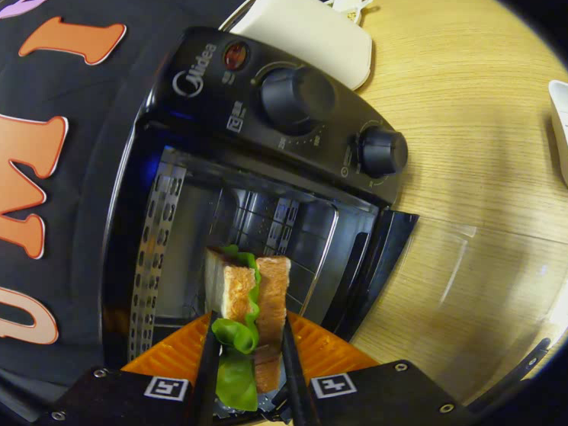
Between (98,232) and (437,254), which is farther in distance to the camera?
(98,232)

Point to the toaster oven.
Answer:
(237, 181)

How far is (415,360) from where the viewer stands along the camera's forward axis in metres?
0.14

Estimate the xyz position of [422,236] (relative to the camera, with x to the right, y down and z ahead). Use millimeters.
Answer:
(108, 20, 172)

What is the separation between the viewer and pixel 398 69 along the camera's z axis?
0.677ft

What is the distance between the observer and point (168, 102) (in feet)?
0.24

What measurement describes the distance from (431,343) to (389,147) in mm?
158

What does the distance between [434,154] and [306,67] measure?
143mm

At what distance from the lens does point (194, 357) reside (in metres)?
0.09

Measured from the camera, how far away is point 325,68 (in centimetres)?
20.9

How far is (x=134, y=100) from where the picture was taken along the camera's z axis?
41.4cm

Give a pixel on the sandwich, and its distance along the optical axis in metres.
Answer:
(248,295), 0.116 metres

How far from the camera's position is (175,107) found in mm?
75

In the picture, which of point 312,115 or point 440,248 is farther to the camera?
point 440,248

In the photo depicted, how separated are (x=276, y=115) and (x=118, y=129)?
0.49 m

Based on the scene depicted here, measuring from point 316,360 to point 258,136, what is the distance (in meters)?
0.11

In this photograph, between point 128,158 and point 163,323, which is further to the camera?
point 163,323

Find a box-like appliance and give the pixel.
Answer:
(310, 28)

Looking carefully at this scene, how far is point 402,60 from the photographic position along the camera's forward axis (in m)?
0.20

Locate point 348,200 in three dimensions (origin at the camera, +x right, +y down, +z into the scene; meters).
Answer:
(0.042, -0.009, 0.157)
